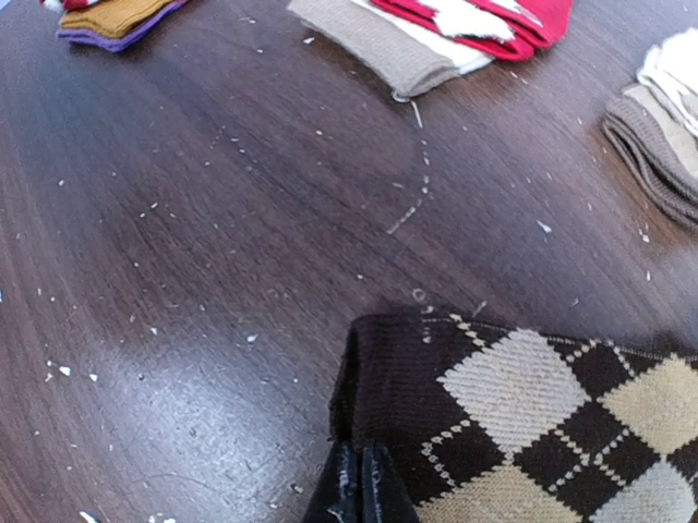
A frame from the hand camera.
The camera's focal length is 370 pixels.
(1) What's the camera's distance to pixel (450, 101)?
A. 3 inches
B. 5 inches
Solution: B
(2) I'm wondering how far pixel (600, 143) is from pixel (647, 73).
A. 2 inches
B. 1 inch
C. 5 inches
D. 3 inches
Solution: A
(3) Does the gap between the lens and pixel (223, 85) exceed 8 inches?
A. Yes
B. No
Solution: B
